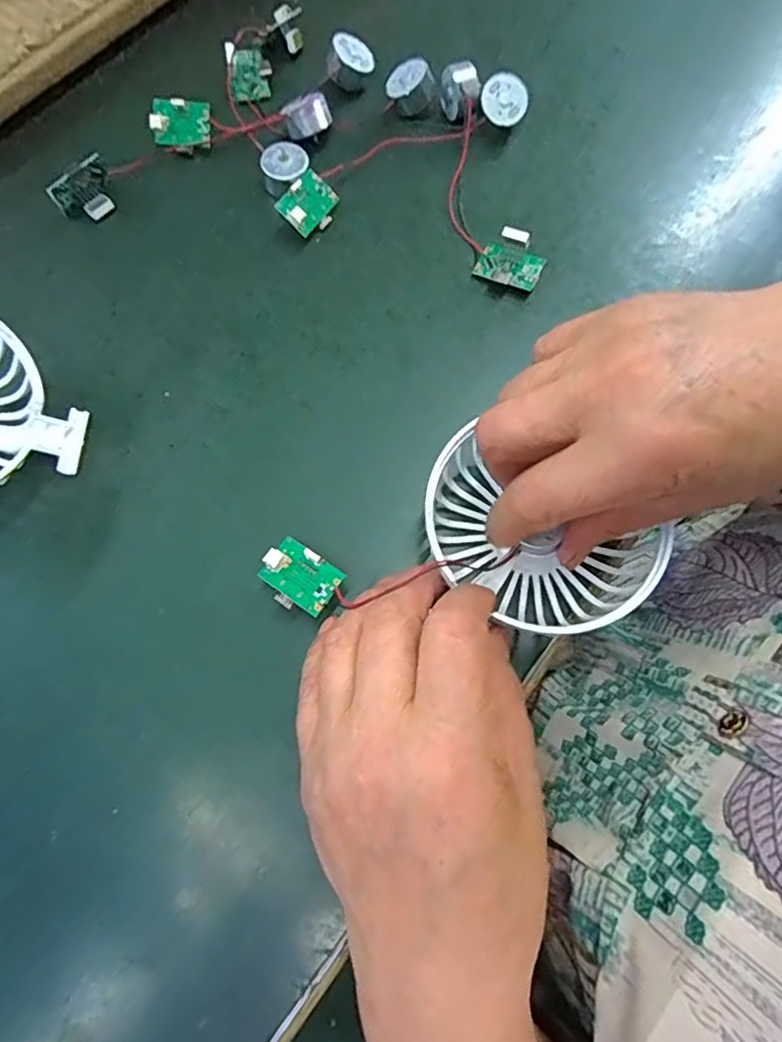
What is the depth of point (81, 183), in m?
0.28
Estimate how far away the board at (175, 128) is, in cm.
30.4
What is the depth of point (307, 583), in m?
0.23
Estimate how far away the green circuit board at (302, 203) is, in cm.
29.1
